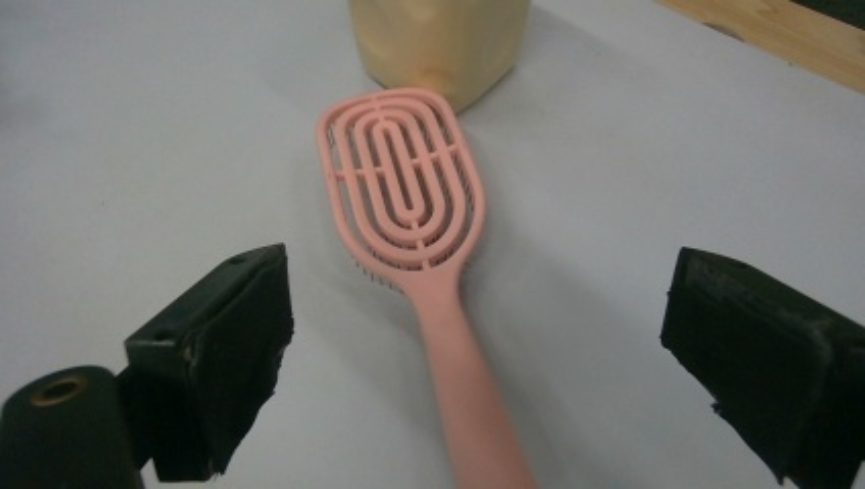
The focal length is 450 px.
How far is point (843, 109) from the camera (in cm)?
27.5
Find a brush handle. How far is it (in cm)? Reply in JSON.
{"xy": [488, 459], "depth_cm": 16.2}
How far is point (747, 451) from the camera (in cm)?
19.1
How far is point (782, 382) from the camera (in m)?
0.07
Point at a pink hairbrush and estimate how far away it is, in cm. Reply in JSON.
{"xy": [400, 174], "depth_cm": 22.1}
